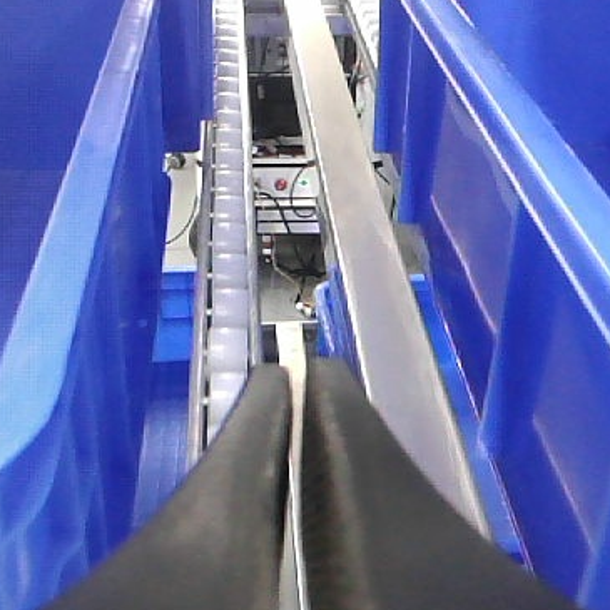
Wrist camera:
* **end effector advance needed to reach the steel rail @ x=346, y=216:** 34 cm
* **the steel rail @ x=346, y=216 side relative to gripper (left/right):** right
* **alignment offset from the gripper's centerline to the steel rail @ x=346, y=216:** right: 3 cm / down: 11 cm
